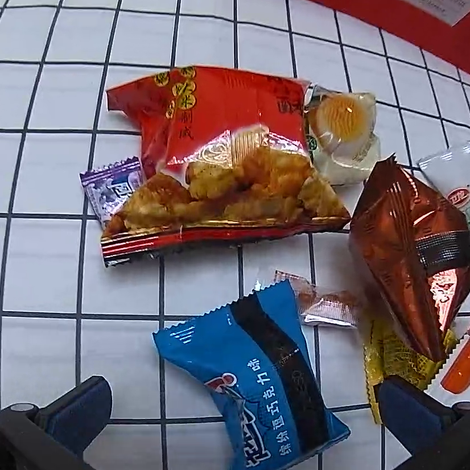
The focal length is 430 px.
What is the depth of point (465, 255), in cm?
16.1
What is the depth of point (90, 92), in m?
0.202
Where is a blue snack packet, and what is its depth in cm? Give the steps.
Pixel: (246, 350)
Opposite edges: (220, 308), (285, 469)
Size in the image = sqrt((285 - 220)^2 + (469 - 308)^2) = 174 px
Actual size ≈ 7.3 cm
Depth = focal length * actual size / size in the image = 430 * 7.3 / 174 = 18.0 cm
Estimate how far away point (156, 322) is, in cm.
18.9
